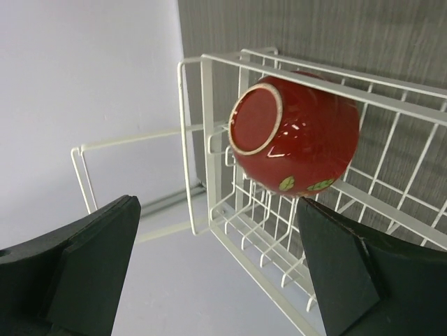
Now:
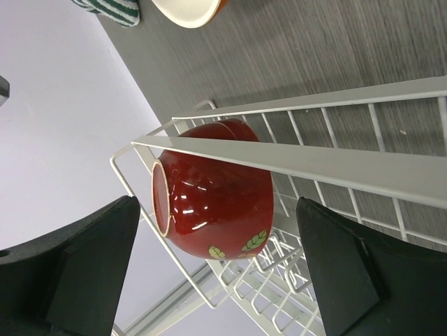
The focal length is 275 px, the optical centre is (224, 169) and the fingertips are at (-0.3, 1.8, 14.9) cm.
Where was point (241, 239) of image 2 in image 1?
[314, 179]
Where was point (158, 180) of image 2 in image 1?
[259, 103]
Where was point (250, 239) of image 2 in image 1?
[319, 182]
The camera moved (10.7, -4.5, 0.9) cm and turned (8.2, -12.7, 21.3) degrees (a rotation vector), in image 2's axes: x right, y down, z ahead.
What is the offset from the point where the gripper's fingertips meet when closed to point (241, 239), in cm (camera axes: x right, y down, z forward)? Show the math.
Same point in image 1: (314, 179)
Lens distortion: small
Without the rotation = (314, 179) rotated by (-8.2, 12.7, -21.3) degrees = (392, 172)
Disparity in x = 392 - 241 = 151 px
Pixels from centre = 392 - 224 = 168 px
Depth = (focal length · move right - pixels from centre · move ahead) / disparity = (275 · 10.7 - 168 · 0.9) / 151 = (2942.5 - 151.2) / 151 = 2791.3 / 151 = 18.5 cm
Right of the camera = (x - centre x) · depth / focal length = (241 - 224) · 18.5 / 275 = 1.1 cm
Down from the camera = (y - centre y) · depth / focal length = (239 - 169) · 18.5 / 275 = 4.7 cm
From the fingertips = (right, down, depth) - fingertips = (1.1, 4.7, 18.5) - (-0.3, 1.8, 14.9) = (1.4, 2.9, 3.6) cm
Would closing now pinch that exact spot? no
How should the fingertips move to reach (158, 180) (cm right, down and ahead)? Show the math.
Same point in image 1: (259, 103)
Lens distortion: small
Without the rotation = (259, 103) rotated by (-8.2, 12.7, -21.3) degrees = (300, 121)
Disparity in x = 300 - 158 = 142 px
Pixels from centre = 300 - 224 = 76 px
Depth = (focal length · move right - pixels from centre · move ahead) / disparity = (275 · 10.7 - 76 · 0.9) / 142 = (2942.5 - 68.4) / 142 = 2874.1 / 142 = 20.2 cm
Right of the camera = (x - centre x) · depth / focal length = (158 - 224) · 20.2 / 275 = -4.8 cm
Down from the camera = (y - centre y) · depth / focal length = (180 - 169) · 20.2 / 275 = 0.8 cm
From the fingertips = (right, down, depth) - fingertips = (-4.8, 0.8, 20.2) - (-0.3, 1.8, 14.9) = (-4.5, -1.0, 5.3) cm
Would closing now pinch that exact spot? no
